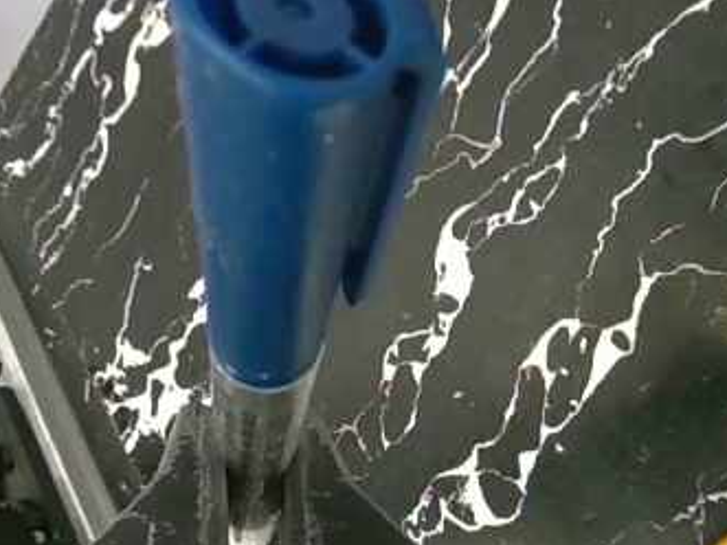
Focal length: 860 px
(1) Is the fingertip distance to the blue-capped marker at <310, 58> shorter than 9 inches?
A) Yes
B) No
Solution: A)
